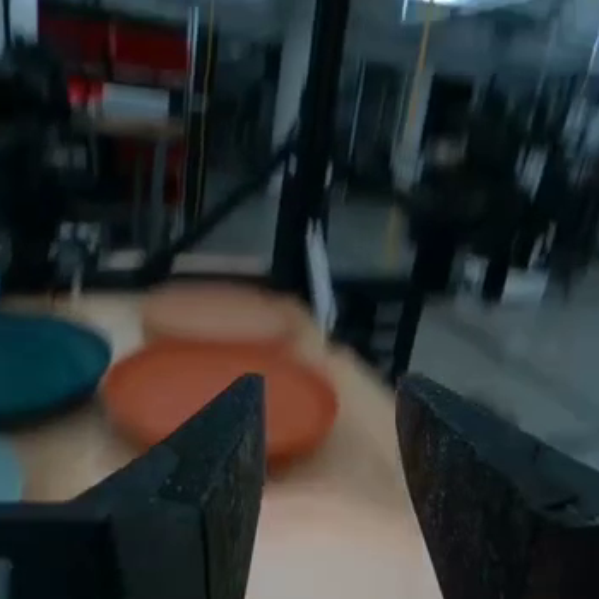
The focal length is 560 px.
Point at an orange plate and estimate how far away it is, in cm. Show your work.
Pixel: (214, 312)
Endpoints: (142, 310), (293, 316)
Span in pixels = sqrt((293 - 142)**2 + (316 - 310)**2) = 151 px
True span ~ 18.7 cm
Distance from the camera = focal length * true span / span in pixels = 560 * 18.7 / 151 = 69.4 cm
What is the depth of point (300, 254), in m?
0.80
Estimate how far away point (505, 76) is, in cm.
383.2
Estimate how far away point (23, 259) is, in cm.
71.2
